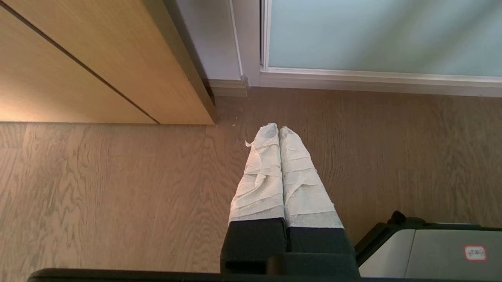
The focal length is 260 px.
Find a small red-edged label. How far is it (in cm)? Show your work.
Location: (475, 251)
Edges: (464, 253), (486, 253)
Size in the image = 486 - 464 = 22 px
Real size ~ 3.3 cm
Depth = focal length * real size / size in the image = 260 * 3.3 / 22 = 39.0 cm
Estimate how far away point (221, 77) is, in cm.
68.2
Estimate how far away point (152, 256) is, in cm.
66.1
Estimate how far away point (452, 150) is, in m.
0.716
